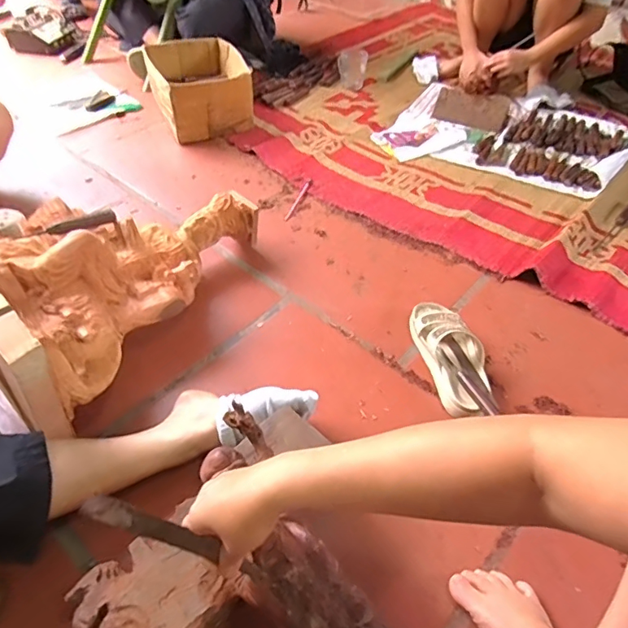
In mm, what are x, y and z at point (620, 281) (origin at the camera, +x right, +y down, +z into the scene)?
(616, -66, 976)

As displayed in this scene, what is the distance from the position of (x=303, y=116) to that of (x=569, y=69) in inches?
39.22

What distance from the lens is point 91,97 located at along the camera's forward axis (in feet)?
4.728

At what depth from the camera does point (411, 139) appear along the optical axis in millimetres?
1349

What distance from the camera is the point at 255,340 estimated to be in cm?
85.3

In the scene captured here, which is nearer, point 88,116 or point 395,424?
point 395,424

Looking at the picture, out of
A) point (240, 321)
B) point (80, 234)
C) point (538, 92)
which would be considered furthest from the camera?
point (538, 92)

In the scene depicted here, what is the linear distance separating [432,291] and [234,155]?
2.149 ft

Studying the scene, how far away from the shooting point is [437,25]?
205.6 centimetres

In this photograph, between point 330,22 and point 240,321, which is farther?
point 330,22

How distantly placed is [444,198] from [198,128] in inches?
26.09

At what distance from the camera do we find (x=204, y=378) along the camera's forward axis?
78.9 cm

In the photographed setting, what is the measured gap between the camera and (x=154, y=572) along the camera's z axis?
514mm

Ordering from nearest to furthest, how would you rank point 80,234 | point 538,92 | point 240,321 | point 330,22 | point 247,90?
1. point 80,234
2. point 240,321
3. point 247,90
4. point 538,92
5. point 330,22

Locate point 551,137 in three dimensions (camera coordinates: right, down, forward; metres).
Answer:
(0.663, -0.492, 1.356)

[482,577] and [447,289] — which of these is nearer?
[482,577]

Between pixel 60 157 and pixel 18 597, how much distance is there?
3.445ft

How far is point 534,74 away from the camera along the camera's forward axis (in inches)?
60.46

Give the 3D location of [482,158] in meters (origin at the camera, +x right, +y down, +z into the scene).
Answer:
(0.442, -0.408, 1.271)

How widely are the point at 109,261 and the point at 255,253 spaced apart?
12.27 inches

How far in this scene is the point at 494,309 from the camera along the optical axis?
0.914 metres

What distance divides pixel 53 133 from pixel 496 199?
1167 millimetres

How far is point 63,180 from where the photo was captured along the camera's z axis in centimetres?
118.9
